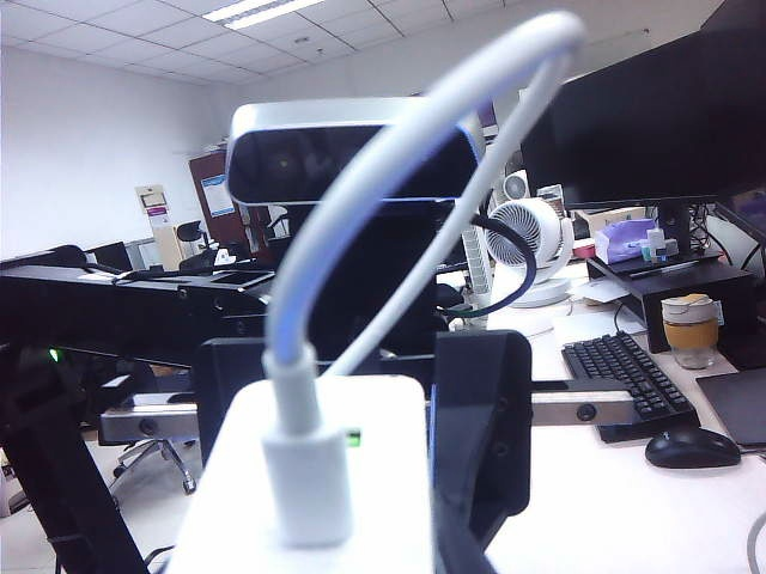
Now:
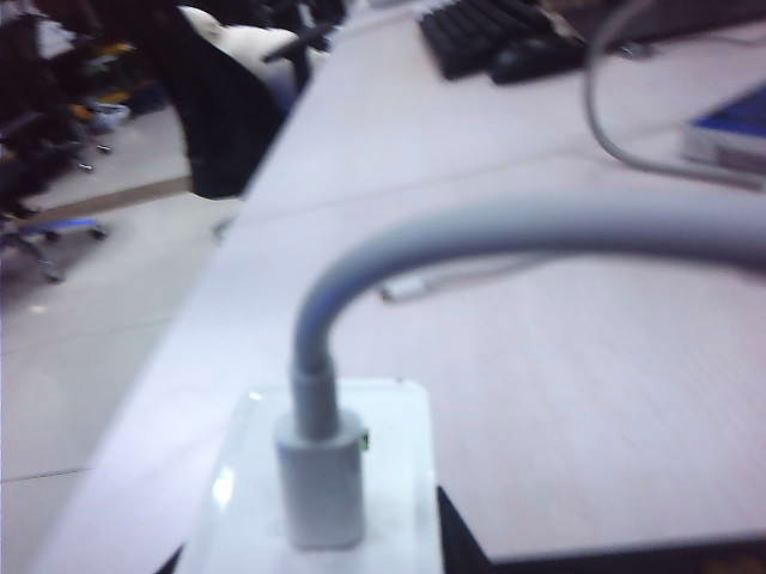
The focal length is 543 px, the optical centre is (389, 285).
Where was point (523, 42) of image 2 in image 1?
[676, 436]
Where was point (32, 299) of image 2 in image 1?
[167, 507]
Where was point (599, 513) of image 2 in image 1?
out of view
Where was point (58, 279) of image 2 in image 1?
[190, 489]
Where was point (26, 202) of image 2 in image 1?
hidden
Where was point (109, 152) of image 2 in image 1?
hidden
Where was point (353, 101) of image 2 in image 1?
hidden
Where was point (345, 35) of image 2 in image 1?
hidden
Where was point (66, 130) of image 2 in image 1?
hidden
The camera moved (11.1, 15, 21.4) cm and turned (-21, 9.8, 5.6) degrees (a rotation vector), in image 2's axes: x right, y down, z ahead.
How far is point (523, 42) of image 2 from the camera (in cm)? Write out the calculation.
In image 1: (676, 436)
Lens distortion: small
Corrected for the turn = (676, 436) rotated by (21, -9.8, -5.6) degrees = (563, 208)
Shift in y = 208 − 42 = 166 px
Pixels from centre = 208 − 285 = -77 px
Depth = (focal length × move down − pixels from centre × move ahead) / shift = (543 × 15 − (-77) × 21.4) / 166 = (8145 − (-1647.8)) / 166 = 9792.8 / 166 = 59.0 cm
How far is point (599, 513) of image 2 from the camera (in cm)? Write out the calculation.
In image 1: out of view, so can't triangulate
Depth ≈ 18.5 cm
